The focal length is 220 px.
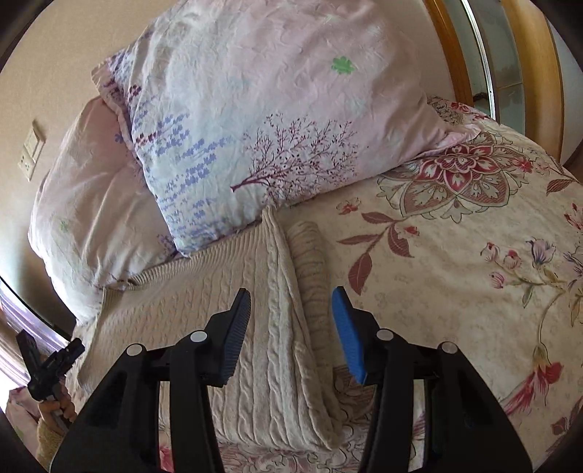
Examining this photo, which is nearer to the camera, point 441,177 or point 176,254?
point 441,177

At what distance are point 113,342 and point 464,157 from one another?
1.919ft

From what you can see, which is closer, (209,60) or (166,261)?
(209,60)

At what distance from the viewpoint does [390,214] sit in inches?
7.83

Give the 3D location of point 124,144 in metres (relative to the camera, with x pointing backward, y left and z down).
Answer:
(-0.259, 0.261, -0.144)

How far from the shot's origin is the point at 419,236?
167 mm

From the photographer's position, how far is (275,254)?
199 mm

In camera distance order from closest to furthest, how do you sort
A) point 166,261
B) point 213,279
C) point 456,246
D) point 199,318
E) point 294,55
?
point 456,246 → point 294,55 → point 199,318 → point 213,279 → point 166,261

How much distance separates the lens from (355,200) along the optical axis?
0.235m

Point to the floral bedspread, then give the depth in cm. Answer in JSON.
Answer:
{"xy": [456, 255], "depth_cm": 13.9}

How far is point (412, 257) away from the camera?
0.158 m

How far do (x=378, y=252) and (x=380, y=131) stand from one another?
0.121 meters

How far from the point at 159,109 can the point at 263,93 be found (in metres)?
0.151

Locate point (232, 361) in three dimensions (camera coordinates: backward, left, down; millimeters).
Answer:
(-77, 23, 50)

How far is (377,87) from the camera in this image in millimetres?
178

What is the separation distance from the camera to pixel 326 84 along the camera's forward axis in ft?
0.594

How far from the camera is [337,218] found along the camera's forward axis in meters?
0.231

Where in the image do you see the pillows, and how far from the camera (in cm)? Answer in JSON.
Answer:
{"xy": [255, 127], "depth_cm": 20.8}

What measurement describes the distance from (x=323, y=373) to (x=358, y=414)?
3.7cm
